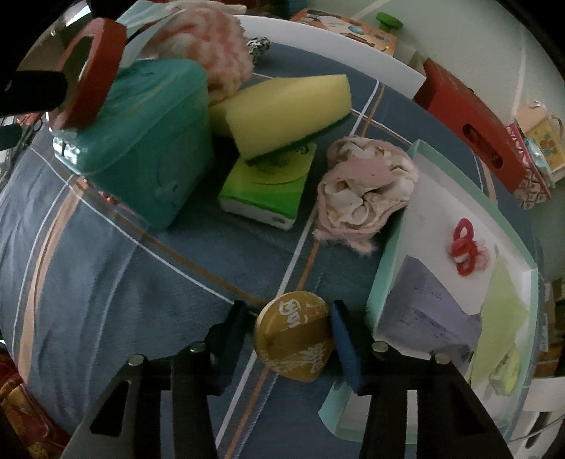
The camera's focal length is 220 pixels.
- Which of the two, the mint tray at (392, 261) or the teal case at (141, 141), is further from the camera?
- The mint tray
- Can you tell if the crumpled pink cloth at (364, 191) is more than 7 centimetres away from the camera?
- Yes
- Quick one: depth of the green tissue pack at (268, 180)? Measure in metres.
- ~0.122 metres
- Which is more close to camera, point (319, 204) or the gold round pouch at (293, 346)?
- The gold round pouch at (293, 346)
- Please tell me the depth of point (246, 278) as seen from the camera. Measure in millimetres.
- ~127 millimetres
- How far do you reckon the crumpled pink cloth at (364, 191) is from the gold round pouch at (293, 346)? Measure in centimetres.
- ~9.8 centimetres
